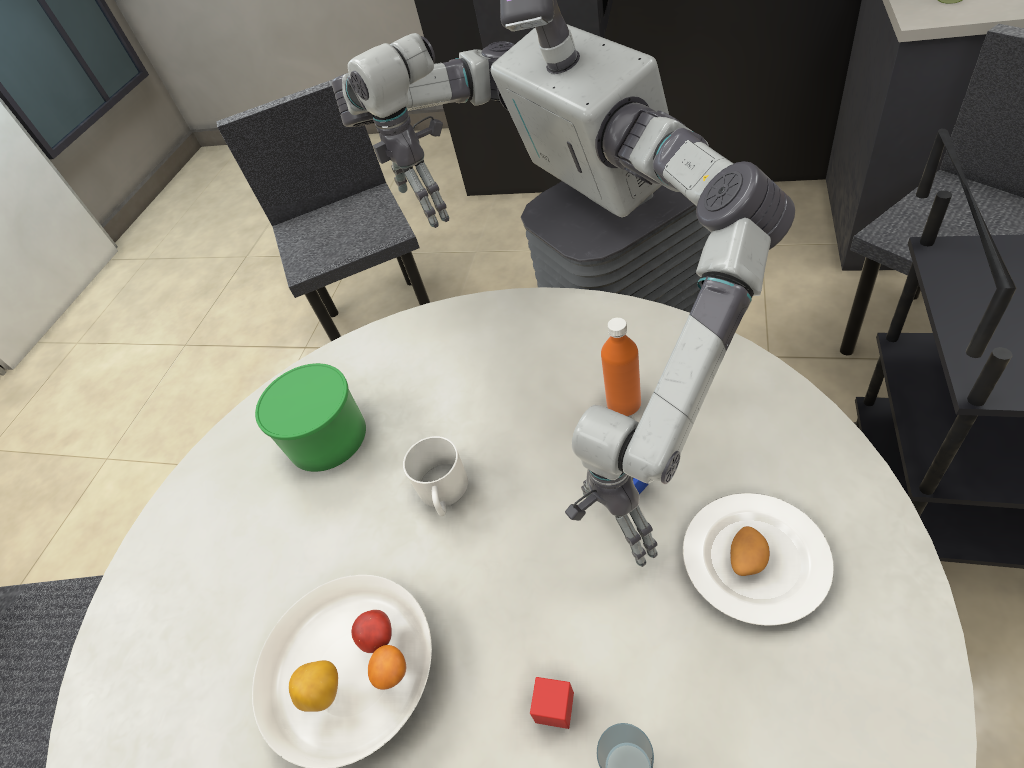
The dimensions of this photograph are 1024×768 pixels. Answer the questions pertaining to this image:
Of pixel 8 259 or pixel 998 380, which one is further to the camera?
pixel 8 259

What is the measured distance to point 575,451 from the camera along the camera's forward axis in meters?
0.882

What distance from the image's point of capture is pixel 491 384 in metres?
1.367

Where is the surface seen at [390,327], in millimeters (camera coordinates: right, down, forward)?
(-288, -134, 1543)

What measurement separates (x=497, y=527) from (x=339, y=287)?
2053 mm

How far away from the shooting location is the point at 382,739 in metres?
0.924

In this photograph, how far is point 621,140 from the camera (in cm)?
118.9

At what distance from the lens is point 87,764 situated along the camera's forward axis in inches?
39.70

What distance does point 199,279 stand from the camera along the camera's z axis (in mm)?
3178

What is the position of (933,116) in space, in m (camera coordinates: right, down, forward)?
(1.260, -0.800, 1.948)

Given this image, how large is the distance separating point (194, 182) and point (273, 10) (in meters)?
1.081

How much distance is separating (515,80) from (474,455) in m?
0.760

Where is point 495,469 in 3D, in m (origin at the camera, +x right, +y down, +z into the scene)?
(-0.031, 0.161, 1.226)

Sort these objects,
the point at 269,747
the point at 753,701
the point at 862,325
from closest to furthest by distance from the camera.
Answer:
the point at 753,701 → the point at 269,747 → the point at 862,325

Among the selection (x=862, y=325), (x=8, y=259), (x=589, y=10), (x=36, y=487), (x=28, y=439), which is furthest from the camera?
(x=8, y=259)

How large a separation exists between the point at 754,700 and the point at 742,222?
65.1 cm

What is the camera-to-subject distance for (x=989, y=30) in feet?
5.466

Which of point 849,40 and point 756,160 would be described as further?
point 756,160

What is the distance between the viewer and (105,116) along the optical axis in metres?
3.523

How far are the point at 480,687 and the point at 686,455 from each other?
523mm

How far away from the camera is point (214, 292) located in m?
3.083

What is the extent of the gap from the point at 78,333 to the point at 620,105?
293.4cm

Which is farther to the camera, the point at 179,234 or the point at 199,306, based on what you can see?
the point at 179,234
